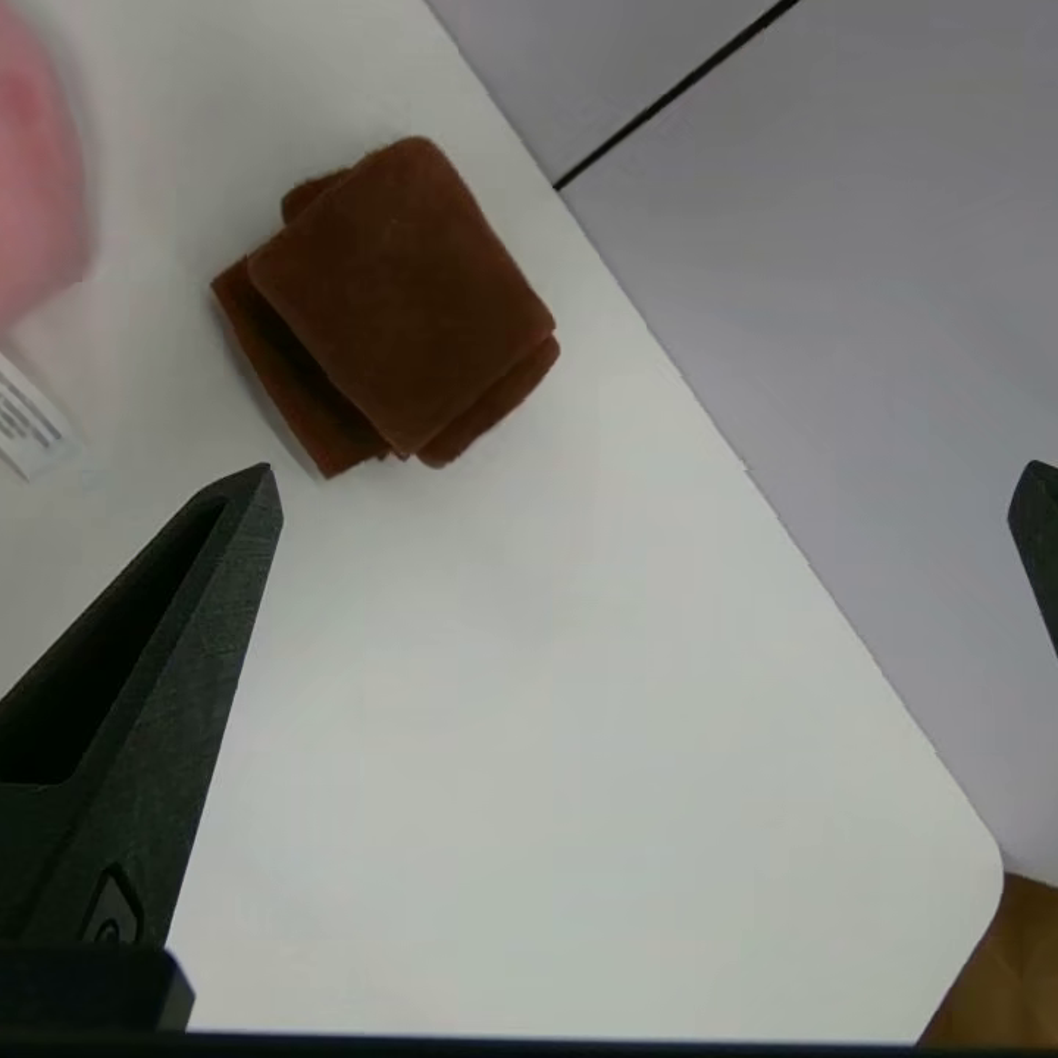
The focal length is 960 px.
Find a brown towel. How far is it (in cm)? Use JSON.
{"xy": [393, 321], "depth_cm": 28.7}
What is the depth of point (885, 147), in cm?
25.7
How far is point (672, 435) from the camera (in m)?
0.404
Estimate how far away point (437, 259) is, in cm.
28.8
